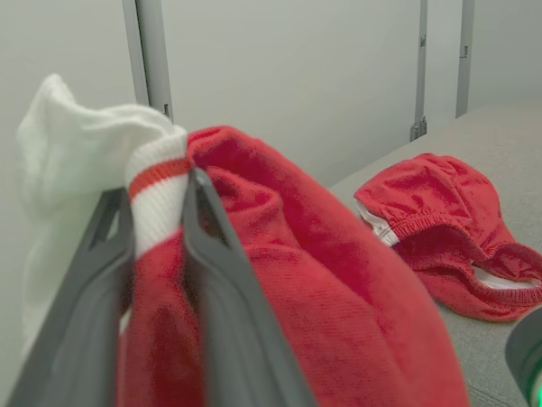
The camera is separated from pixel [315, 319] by 3.6 inches.
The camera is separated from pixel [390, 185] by 21.0 inches.
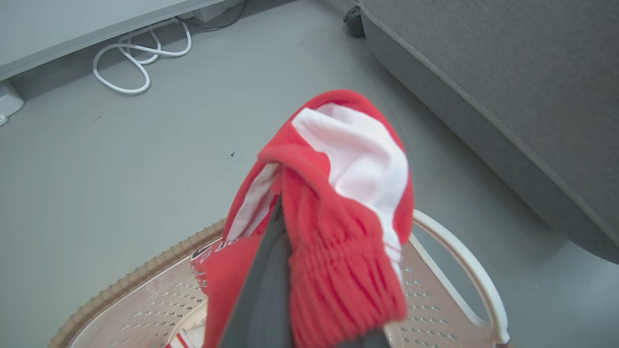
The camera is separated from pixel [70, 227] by 12.6 inches.
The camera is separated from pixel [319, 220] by 2.6 inches.
